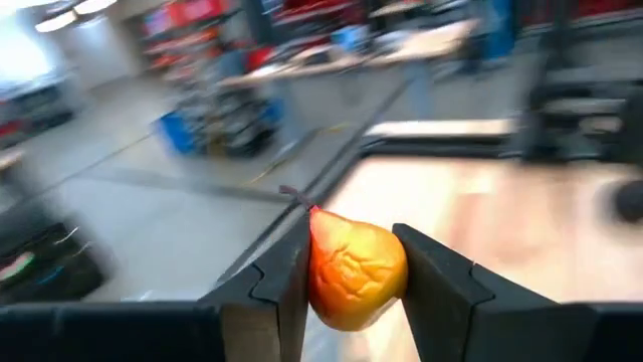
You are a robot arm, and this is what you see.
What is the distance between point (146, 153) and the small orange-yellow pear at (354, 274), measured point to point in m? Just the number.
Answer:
4.54
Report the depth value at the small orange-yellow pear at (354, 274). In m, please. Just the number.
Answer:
0.08
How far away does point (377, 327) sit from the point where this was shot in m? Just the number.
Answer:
0.40
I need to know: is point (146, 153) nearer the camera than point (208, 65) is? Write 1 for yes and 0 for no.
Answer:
0
